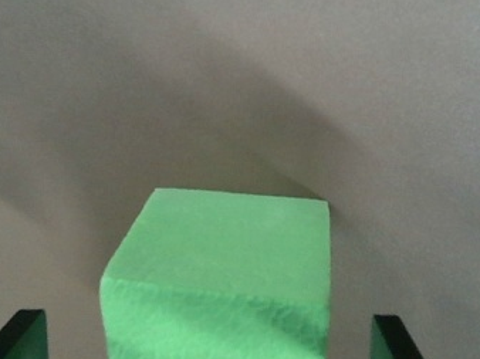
Quick one: gripper-relative move to the green block at (219, 319), all three components? Reply in plain English.
Answer:
0.4 cm to the right, 2.0 cm up and 2.9 cm back, gripper frame.
